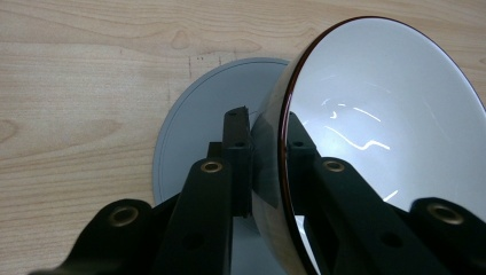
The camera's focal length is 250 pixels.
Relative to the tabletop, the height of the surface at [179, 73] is zero millimetres.
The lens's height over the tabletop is one hundred fifty-five millimetres.
